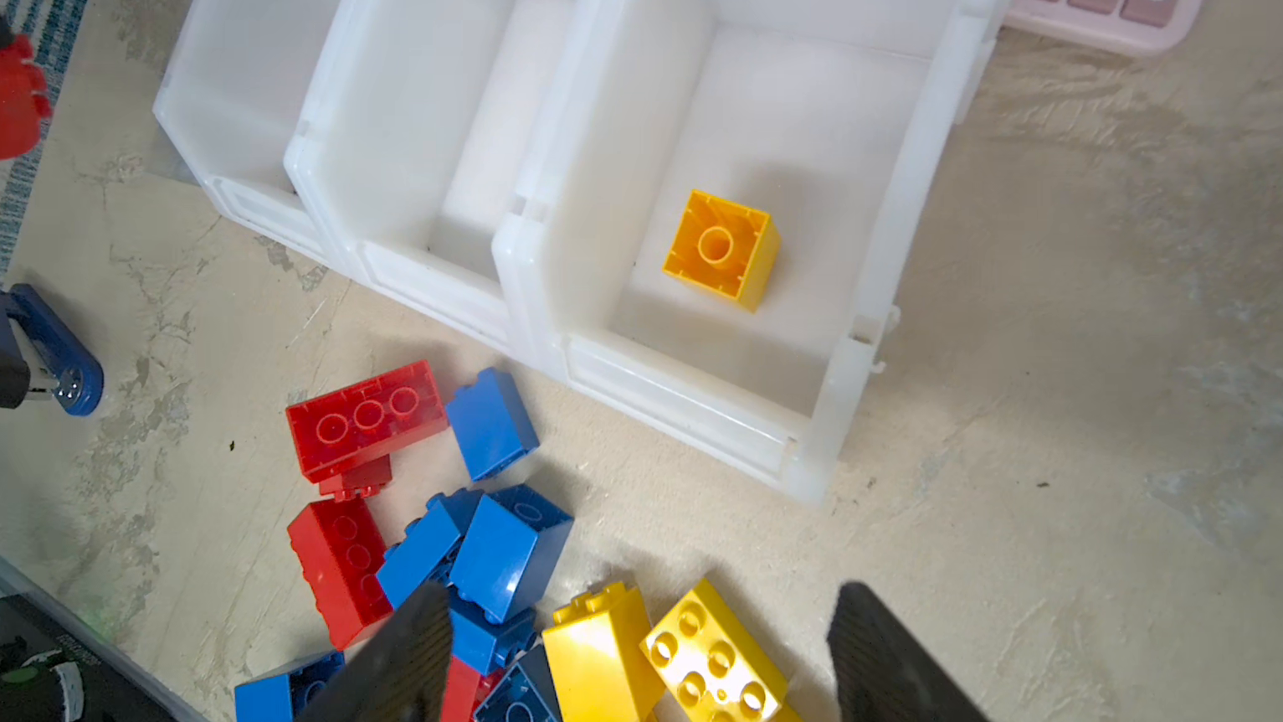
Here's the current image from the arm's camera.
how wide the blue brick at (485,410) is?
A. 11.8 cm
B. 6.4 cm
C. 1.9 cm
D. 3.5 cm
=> D.
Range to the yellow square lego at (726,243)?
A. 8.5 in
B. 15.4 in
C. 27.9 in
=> A.
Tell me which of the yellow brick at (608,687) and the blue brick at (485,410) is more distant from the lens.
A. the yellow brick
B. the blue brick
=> B.
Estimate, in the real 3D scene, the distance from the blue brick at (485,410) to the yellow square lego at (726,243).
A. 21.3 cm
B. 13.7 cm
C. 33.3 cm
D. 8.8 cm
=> B.
